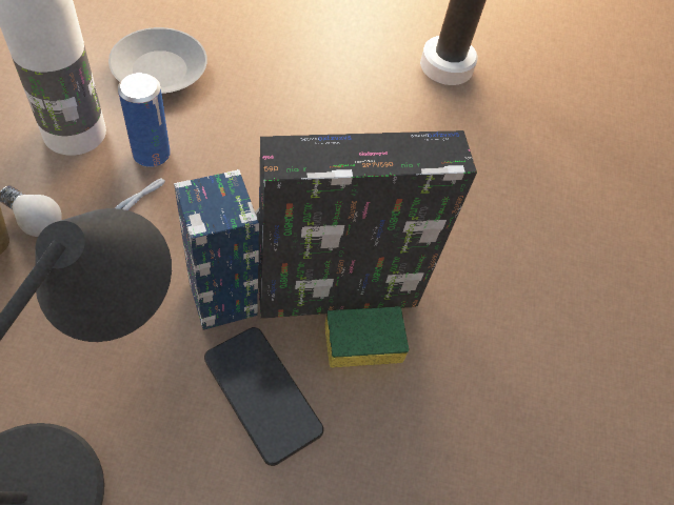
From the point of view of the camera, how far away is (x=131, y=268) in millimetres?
572

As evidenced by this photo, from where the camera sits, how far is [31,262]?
2.789ft

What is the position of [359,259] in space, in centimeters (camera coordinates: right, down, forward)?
(2.5, 0.8, 75.2)

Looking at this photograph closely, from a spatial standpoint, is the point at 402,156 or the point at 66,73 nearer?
the point at 402,156

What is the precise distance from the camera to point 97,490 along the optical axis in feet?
2.282

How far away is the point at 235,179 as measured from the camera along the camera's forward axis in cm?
69.9

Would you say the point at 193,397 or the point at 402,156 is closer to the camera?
the point at 402,156

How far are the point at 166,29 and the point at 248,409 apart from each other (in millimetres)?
645

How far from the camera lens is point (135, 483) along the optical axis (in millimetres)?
720

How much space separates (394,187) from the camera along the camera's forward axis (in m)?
0.647

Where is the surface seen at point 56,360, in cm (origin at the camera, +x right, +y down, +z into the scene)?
(-33.0, 12.7, 78.4)

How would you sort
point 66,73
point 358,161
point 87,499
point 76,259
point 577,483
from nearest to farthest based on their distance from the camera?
1. point 76,259
2. point 358,161
3. point 87,499
4. point 577,483
5. point 66,73

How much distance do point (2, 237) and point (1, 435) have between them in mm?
252

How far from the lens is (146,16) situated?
44.21 inches

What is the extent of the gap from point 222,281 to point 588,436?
0.474 meters

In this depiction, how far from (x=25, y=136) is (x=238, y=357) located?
1.531 feet

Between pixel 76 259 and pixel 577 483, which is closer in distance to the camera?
pixel 76 259

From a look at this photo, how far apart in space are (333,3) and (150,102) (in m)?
0.487

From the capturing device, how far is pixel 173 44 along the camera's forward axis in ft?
3.537

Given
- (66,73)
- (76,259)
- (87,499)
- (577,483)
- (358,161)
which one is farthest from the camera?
(66,73)

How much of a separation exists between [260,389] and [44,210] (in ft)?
1.158

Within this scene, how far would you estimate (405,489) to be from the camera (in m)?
0.747

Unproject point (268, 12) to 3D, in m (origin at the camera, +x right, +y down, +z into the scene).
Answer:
(-0.120, -0.419, 1.163)
